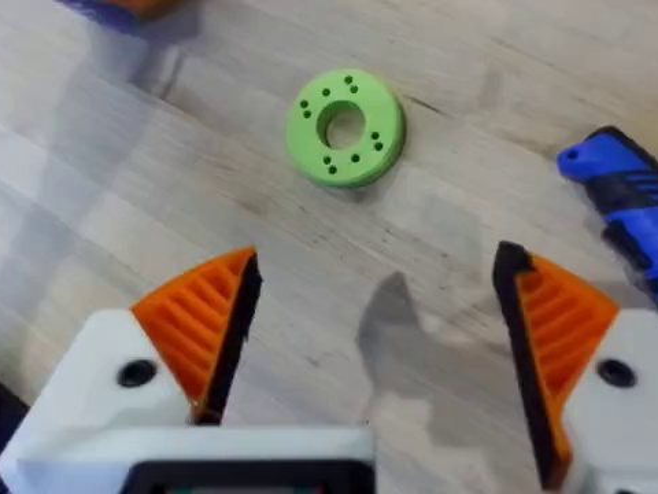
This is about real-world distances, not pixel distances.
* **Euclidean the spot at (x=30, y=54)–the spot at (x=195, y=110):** 193 millimetres.
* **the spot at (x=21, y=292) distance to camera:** 472 millimetres.
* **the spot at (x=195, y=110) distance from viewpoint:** 433 millimetres.
